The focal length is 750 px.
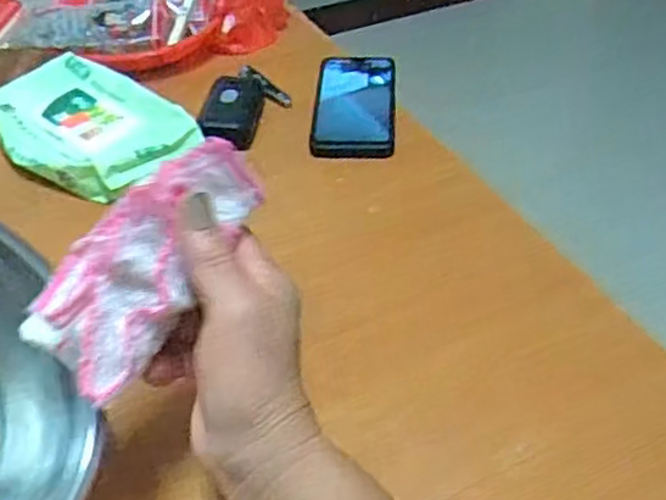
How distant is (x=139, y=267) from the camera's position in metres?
0.355

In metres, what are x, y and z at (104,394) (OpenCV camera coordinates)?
(-0.101, 0.064, 0.340)

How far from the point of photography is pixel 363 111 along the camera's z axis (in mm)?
701

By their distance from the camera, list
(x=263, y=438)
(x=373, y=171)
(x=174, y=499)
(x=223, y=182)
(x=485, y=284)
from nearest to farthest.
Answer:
(x=263, y=438) < (x=223, y=182) < (x=174, y=499) < (x=485, y=284) < (x=373, y=171)

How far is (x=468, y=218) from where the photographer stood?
1.884 feet

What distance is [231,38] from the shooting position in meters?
0.834

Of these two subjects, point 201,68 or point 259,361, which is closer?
point 259,361

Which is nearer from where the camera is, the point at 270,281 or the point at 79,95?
the point at 270,281

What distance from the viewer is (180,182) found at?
0.361 metres

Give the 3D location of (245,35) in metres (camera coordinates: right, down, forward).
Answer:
(-0.097, -0.237, 0.842)

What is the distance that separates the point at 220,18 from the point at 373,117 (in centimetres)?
22.9

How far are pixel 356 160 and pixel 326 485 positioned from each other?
0.392m

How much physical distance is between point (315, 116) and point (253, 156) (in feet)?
0.244

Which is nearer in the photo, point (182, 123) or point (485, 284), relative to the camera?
point (485, 284)

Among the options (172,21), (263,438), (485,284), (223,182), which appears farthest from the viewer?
(172,21)

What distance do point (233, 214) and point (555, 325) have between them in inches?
9.39

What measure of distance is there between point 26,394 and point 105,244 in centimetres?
11.9

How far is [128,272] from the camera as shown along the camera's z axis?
354 mm

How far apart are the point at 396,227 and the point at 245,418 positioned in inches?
12.14

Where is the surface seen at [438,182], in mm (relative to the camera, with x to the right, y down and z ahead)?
(88, -56, 620)

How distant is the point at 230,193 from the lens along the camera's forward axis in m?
0.368

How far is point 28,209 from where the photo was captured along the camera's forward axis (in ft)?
2.205

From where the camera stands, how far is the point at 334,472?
1.071ft
